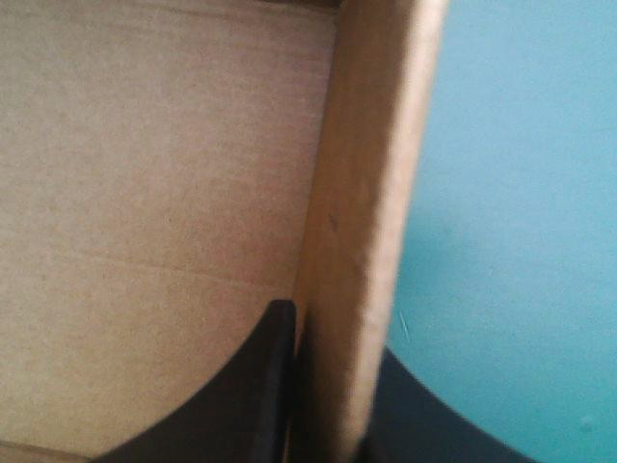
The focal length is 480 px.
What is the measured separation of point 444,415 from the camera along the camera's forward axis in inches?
2.84

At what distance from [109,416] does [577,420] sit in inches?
6.74

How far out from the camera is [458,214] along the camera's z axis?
167 mm

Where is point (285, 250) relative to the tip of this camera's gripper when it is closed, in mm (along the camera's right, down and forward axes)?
(-9, -18, 43)

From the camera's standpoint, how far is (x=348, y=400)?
0.067 m

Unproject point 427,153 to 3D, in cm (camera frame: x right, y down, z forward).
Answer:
(4.2, -1.9, 16.5)

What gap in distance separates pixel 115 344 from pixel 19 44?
4.26 inches

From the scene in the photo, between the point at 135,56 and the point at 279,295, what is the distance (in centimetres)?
9.4

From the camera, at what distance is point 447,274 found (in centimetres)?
17.0

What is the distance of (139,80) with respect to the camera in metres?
0.159

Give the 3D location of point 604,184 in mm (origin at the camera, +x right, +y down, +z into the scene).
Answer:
(101, -8, 163)

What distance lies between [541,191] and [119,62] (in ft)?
0.489

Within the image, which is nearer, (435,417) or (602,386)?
(435,417)

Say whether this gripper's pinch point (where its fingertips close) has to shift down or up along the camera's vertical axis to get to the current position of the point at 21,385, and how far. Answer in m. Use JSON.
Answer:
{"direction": "down", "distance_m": 0.033}

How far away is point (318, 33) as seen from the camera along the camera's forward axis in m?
0.155

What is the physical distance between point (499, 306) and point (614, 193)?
0.177 feet

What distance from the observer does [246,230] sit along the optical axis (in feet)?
0.541

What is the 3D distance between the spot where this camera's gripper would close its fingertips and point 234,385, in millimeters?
45

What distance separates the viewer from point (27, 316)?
0.174 metres

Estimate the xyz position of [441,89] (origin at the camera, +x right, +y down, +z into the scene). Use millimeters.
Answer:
(45, -41, 163)

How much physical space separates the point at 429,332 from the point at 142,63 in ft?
0.447

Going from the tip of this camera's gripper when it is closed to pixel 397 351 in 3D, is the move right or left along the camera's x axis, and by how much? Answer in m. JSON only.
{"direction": "right", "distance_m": 0.032}

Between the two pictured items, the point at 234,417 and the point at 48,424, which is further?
the point at 48,424

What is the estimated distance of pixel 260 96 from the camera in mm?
158
